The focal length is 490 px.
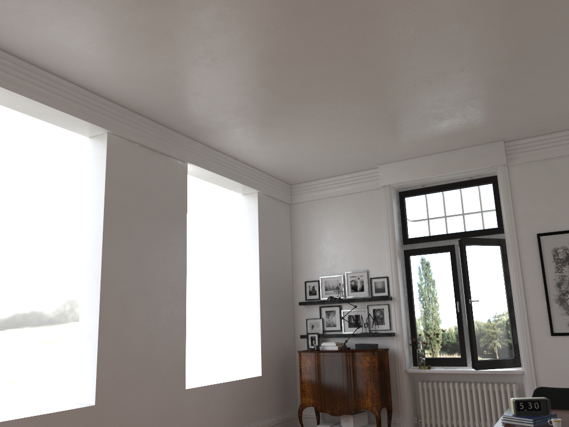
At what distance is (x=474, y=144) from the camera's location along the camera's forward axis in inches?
274

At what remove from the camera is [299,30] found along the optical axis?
4171 millimetres

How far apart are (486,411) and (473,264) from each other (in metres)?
1.98

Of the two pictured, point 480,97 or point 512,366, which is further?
point 512,366

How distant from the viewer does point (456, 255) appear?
729cm

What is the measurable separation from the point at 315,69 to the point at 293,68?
215 mm

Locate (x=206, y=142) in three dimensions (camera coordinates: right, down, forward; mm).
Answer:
(-1031, -1093, 6553)

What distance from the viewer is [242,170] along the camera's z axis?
7.37m

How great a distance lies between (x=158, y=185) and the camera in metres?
5.84

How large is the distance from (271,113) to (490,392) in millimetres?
4684

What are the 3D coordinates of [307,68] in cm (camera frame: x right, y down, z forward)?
(22, -151, 478)

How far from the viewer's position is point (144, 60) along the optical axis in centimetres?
455

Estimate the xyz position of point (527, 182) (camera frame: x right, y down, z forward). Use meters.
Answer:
(3.31, -0.57, 6.72)

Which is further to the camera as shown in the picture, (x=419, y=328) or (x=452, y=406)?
(x=419, y=328)

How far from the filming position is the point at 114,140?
5.34 meters

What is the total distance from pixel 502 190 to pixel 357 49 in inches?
138

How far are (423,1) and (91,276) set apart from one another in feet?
13.1

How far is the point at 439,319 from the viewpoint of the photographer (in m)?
7.28

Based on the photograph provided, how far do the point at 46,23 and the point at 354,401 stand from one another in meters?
5.68

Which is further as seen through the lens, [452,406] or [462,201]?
[462,201]

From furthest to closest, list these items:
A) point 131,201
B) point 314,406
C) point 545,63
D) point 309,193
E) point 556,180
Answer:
point 309,193
point 314,406
point 556,180
point 131,201
point 545,63

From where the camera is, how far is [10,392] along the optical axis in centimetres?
1793

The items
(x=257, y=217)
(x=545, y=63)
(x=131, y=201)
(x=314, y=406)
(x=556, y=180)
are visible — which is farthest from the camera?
(x=257, y=217)
